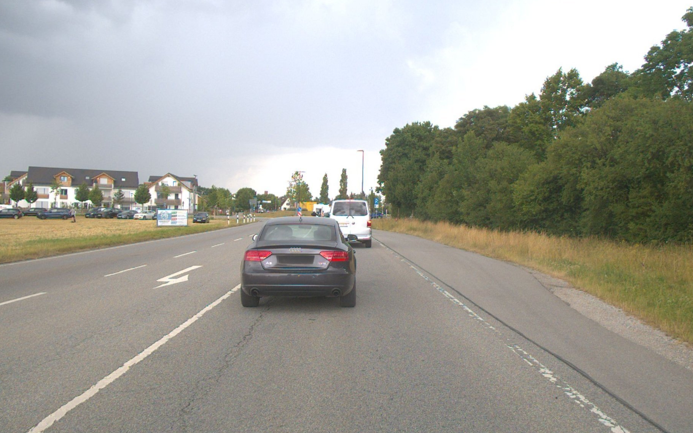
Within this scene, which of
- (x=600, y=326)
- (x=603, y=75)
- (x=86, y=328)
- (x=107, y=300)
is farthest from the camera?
(x=603, y=75)

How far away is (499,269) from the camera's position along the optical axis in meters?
17.6

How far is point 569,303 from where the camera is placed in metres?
10.7

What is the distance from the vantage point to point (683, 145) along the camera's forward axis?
20.8m

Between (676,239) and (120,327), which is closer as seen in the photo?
(120,327)

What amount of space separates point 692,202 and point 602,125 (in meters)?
6.25

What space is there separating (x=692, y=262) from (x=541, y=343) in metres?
9.92

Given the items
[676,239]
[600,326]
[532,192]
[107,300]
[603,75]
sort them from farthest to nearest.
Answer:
1. [603,75]
2. [532,192]
3. [676,239]
4. [107,300]
5. [600,326]

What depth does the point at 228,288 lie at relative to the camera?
12.3 m

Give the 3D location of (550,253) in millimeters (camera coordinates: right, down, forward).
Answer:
(7303, 1284, 21867)

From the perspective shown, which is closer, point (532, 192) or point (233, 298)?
point (233, 298)

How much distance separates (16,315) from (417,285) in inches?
288

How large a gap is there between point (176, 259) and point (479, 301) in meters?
12.0

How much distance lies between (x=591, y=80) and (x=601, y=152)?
2547cm

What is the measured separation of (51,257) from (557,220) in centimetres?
2580

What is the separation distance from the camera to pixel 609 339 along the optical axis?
760 centimetres

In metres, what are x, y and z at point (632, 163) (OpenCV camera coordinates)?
(10.93, -1.94, 23.28)

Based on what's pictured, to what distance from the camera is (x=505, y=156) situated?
43456 millimetres

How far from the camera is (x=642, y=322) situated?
9.29 m

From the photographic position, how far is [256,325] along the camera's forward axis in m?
8.34

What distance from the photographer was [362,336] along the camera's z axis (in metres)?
7.56

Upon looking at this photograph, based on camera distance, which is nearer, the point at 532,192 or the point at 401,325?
the point at 401,325

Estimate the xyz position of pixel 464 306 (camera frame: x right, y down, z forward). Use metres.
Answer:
(1.93, 1.40, 10.02)
